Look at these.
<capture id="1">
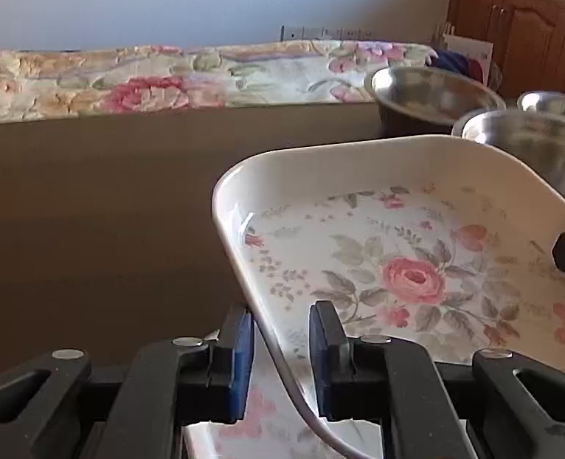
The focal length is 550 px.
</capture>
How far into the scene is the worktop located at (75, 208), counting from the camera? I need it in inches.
Approximately 13.4 inches.
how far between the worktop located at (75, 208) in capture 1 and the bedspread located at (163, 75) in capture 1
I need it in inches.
Close to 36.1 inches.
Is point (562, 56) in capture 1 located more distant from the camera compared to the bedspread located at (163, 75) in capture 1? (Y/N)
Y
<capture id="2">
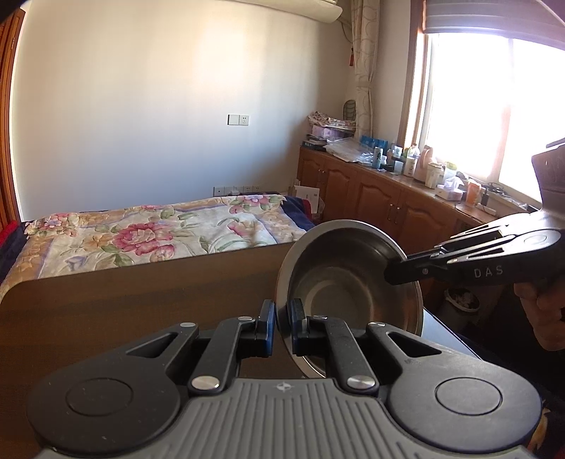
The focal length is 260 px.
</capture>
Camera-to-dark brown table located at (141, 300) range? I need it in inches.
Looks like 12.0 inches.
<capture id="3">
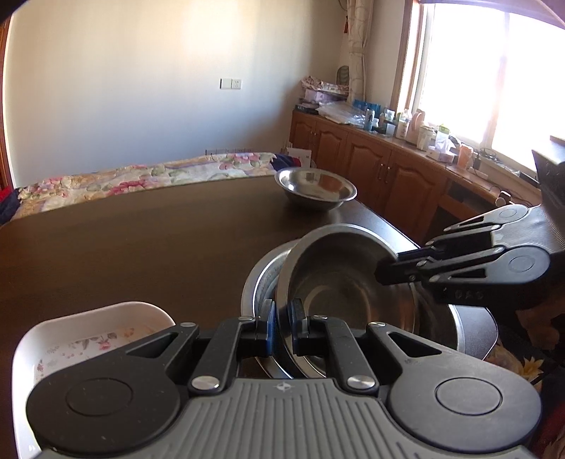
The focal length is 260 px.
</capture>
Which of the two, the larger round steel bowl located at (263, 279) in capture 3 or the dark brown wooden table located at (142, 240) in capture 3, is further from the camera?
Farther: the dark brown wooden table
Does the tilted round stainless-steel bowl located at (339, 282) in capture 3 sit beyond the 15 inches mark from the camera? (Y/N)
N
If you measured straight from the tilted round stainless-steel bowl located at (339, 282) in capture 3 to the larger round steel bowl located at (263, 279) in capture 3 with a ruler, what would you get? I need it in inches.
I'd say 2.6 inches.
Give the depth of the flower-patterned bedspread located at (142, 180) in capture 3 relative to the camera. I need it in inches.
I'd say 39.6 inches.
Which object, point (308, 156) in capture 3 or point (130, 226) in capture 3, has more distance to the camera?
I think point (308, 156) in capture 3.
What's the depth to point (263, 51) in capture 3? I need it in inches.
The camera is 63.8 inches from point (263, 51) in capture 3.
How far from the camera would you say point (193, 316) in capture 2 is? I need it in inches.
11.8 inches.
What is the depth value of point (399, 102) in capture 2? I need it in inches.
Estimated at 61.1 inches.
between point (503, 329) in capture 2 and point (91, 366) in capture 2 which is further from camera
That would be point (503, 329) in capture 2.
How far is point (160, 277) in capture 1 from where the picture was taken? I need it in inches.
I'd estimate 11.7 inches.
